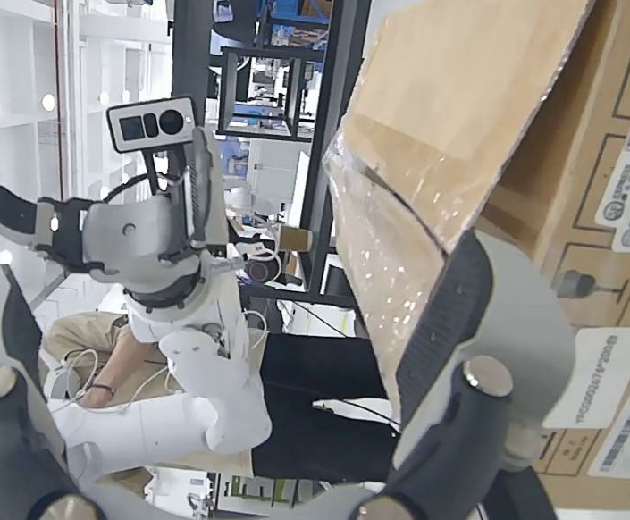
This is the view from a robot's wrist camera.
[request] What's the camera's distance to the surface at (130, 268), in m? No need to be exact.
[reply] 0.26 m
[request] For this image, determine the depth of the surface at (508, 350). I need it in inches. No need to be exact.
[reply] 3 in
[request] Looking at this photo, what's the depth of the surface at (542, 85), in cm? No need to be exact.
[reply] 16 cm
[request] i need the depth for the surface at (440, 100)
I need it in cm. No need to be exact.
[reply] 24 cm
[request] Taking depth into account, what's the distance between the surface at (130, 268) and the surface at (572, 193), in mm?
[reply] 229 mm
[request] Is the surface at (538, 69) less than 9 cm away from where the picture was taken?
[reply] no
